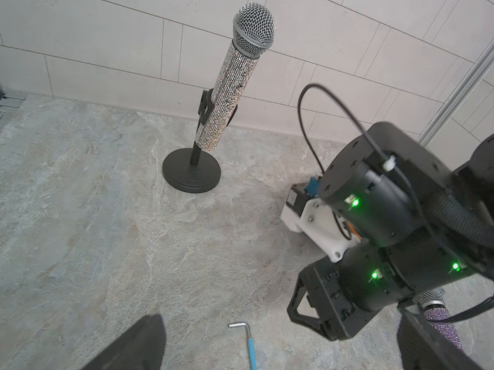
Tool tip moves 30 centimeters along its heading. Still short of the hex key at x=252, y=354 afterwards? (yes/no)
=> no
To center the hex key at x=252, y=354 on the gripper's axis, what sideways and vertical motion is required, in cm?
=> 3.9 centimeters to the left and 24.2 centimeters down
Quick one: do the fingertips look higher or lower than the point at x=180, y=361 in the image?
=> higher
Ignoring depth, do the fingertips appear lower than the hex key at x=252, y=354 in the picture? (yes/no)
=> no
